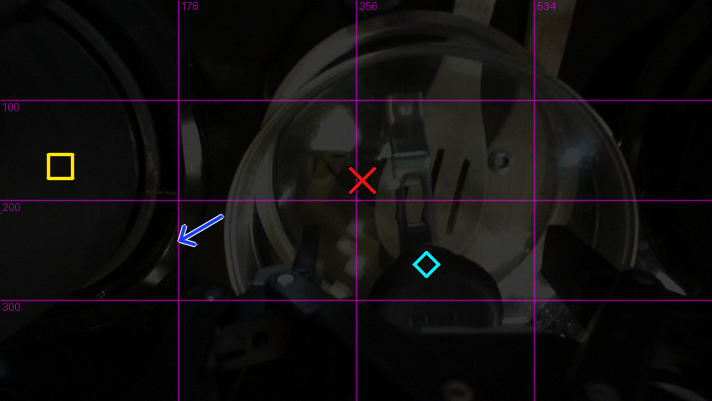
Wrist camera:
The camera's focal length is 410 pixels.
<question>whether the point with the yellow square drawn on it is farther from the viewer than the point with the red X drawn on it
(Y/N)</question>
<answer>N</answer>
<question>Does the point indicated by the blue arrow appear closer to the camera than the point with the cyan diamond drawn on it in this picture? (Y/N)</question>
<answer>N</answer>
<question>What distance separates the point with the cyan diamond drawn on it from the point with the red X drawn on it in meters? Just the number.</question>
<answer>0.088</answer>
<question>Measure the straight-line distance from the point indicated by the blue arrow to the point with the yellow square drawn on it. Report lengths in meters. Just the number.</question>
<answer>0.093</answer>
